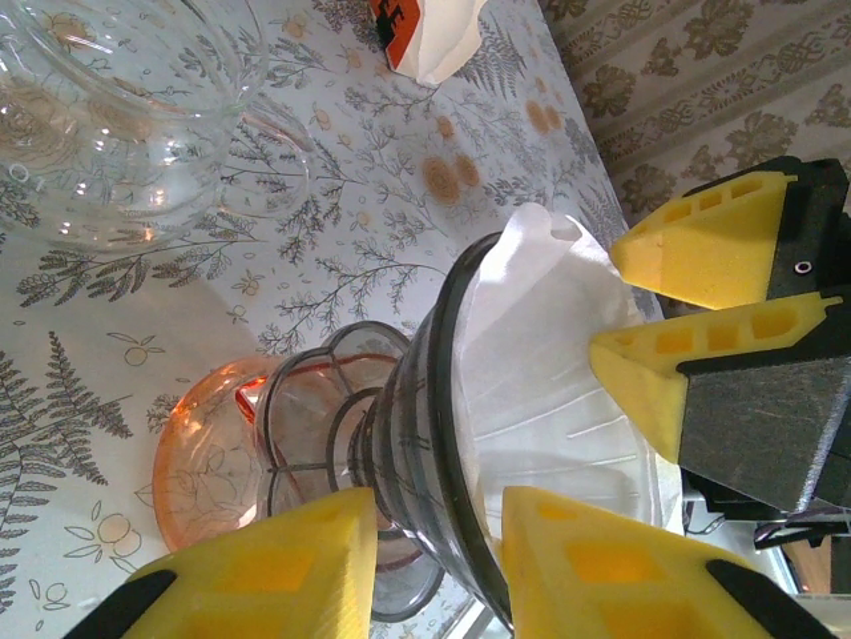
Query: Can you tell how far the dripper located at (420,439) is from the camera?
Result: It's about 4.2 inches away.
